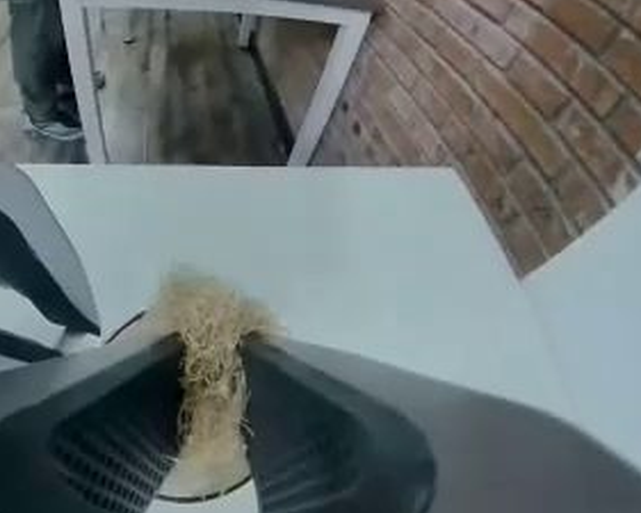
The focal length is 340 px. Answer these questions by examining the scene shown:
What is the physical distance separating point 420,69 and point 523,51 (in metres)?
0.241

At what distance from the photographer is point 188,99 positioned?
1268 millimetres

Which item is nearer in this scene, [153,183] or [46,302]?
[46,302]

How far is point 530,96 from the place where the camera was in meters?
0.481

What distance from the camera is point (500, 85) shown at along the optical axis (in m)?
0.521

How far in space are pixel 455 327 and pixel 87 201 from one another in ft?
1.052

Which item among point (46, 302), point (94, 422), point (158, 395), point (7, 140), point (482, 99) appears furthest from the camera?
point (7, 140)

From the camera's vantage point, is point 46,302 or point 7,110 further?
point 7,110

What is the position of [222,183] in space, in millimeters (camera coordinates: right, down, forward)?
(-83, -61, 284)

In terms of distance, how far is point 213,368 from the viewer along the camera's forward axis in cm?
10.6

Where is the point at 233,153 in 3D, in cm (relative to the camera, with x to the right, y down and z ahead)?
(-31.5, -37.8, 121.6)

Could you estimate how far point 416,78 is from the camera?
0.684 metres

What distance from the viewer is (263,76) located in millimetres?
1448

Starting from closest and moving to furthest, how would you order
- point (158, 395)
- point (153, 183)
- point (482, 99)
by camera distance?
point (158, 395)
point (153, 183)
point (482, 99)

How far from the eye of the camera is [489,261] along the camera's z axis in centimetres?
35.4

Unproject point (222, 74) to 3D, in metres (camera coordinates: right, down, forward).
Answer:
(-0.434, -0.852, 1.414)

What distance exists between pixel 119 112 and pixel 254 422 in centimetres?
139.8

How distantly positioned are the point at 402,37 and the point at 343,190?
572 millimetres

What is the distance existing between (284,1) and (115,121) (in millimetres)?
873

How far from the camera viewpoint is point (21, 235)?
0.107 meters

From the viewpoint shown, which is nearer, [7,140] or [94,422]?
[94,422]

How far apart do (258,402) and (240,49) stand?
1.873m

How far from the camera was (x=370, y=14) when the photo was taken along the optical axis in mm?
711
